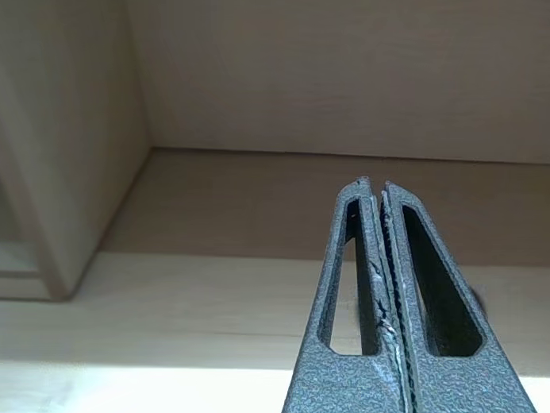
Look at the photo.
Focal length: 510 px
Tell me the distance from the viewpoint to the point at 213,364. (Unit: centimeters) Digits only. 86.1
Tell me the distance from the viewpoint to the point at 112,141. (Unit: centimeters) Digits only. 113.0
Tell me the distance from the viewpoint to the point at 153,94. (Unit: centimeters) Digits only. 128.9
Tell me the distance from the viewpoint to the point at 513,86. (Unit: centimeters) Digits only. 115.2
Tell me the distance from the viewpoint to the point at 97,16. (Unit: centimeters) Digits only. 103.6
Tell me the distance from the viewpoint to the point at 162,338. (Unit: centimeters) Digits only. 90.8
